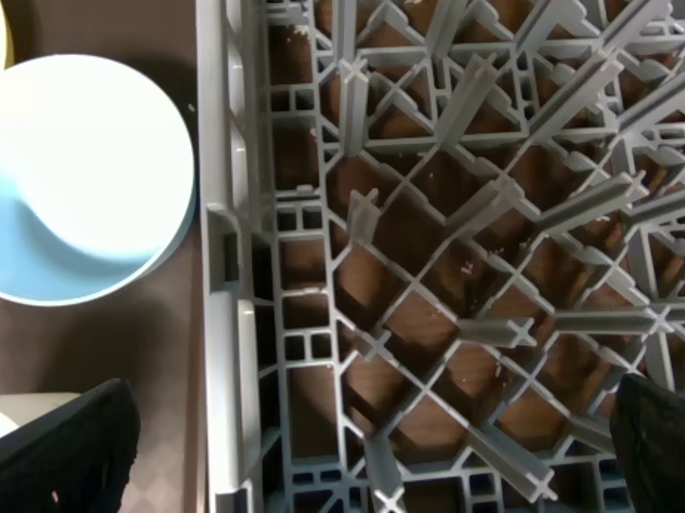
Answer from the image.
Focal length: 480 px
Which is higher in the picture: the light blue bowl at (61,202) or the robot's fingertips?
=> The light blue bowl at (61,202) is higher in the picture.
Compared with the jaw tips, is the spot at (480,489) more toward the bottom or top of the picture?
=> The spot at (480,489) is nearer the bottom of the picture than the jaw tips.
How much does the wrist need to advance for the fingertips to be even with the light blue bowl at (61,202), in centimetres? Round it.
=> 18 centimetres along the approach axis.
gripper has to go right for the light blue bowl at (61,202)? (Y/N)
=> N
